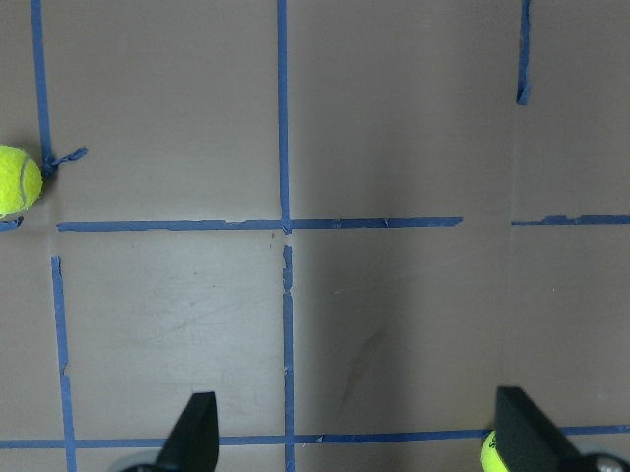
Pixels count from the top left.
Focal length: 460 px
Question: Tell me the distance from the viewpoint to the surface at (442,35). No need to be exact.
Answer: 46 centimetres

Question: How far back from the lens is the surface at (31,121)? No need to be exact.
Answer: 46 centimetres

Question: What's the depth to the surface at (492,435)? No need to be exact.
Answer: 50 centimetres

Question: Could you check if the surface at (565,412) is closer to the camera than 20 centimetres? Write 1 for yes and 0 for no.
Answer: 0

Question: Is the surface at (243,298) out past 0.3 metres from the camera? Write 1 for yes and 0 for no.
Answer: 1

